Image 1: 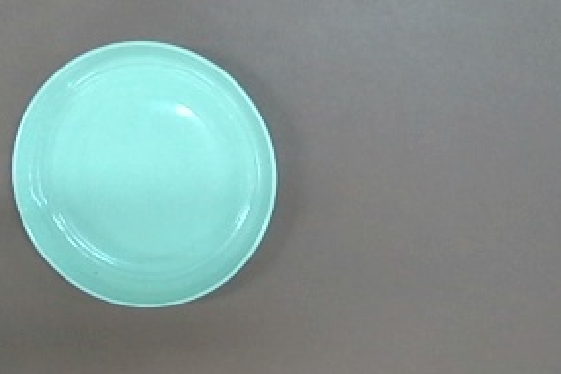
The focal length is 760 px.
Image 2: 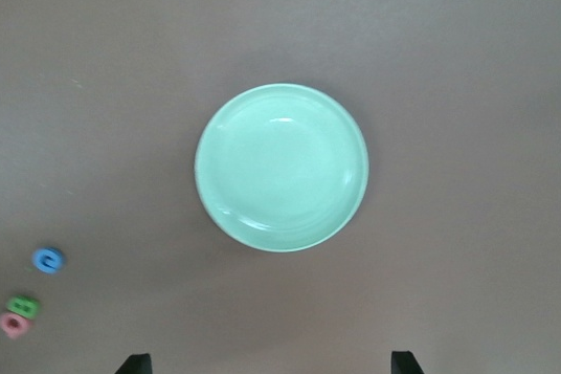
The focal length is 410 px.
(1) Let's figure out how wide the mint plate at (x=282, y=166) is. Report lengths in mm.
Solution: 201 mm
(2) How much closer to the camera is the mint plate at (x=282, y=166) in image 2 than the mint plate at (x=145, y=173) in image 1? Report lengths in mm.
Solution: 96 mm
